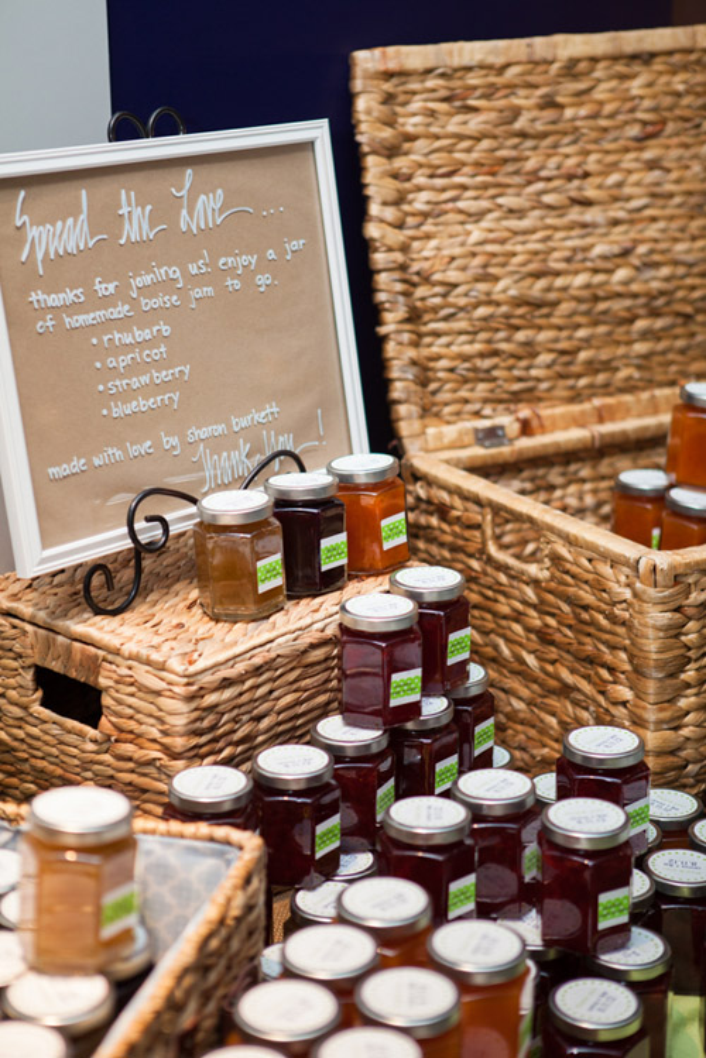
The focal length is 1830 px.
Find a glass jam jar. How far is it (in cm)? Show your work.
Location: (78, 880)
Endpoints: (74, 972), (82, 786)
Apparent size = √((82 − 74)² + (972 − 786)²) = 186 px
Physical size ≈ 9.9 cm
Depth = focal length × physical size / apparent size = 1830 × 9.9 / 186 = 97.4 cm
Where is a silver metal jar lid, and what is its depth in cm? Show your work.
Location: (586, 823)
Endpoints: (542, 820), (629, 827)
Apparent size = √((629 − 542)² + (827 − 820)²) = 87 px
Physical size ≈ 5.4 cm
Depth = focal length × physical size / apparent size = 1830 × 5.4 / 87 = 113.6 cm
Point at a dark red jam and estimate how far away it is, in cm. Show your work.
Location: (380, 660)
Endpoints: (379, 593), (381, 727)
Apparent size = √((381 − 379)² + (727 − 593)²) = 134 px
Physical size ≈ 9.2 cm
Depth = focal length × physical size / apparent size = 1830 × 9.2 / 134 = 125.6 cm
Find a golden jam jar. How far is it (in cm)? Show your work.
Location: (239, 556)
Endpoints: (233, 490), (244, 619)
Apparent size = √((244 − 233)² + (619 − 490)²) = 129 px
Physical size ≈ 9.4 cm
Depth = focal length × physical size / apparent size = 1830 × 9.4 / 129 = 133.3 cm
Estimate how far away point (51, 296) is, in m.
1.306
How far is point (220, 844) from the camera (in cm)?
106.3
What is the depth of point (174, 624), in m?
1.324
